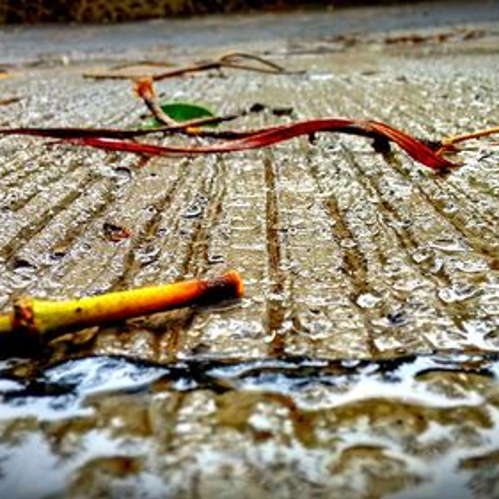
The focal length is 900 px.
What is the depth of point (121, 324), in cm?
27.5
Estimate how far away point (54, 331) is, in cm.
26.1
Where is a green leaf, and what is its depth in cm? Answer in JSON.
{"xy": [182, 114], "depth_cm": 53.4}
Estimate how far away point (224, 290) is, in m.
0.285
